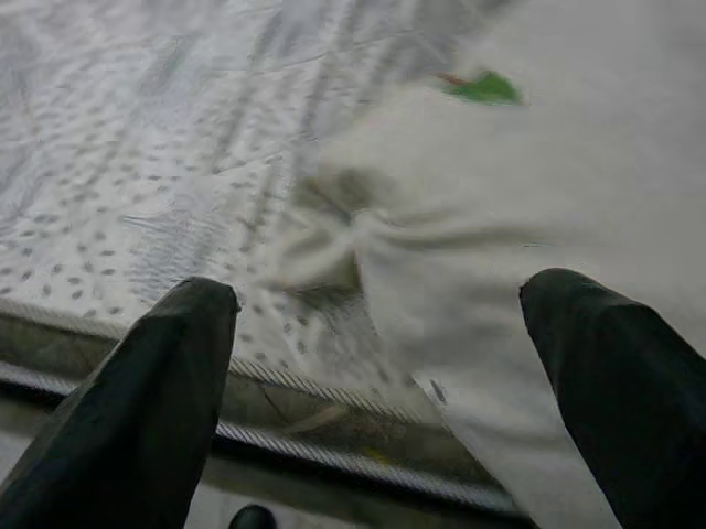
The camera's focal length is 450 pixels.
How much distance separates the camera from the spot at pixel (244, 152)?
395mm
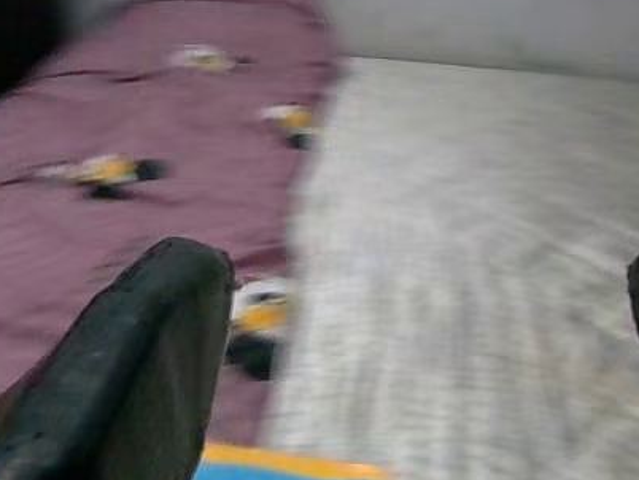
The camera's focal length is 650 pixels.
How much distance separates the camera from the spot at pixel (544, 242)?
711mm
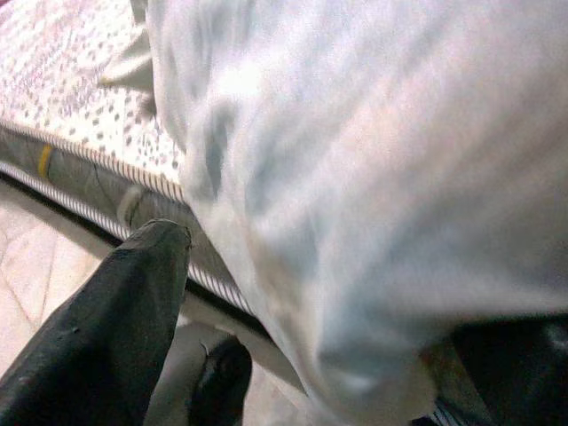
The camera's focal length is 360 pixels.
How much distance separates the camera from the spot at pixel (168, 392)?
82mm
